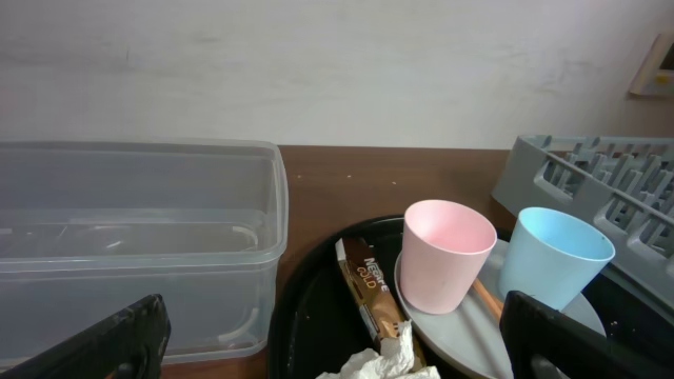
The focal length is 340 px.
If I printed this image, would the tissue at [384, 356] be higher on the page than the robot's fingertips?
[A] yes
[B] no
B
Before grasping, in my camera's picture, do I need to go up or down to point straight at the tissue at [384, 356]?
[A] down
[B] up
A
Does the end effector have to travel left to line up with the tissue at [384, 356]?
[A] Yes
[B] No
B
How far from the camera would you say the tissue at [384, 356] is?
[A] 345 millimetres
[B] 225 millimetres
B
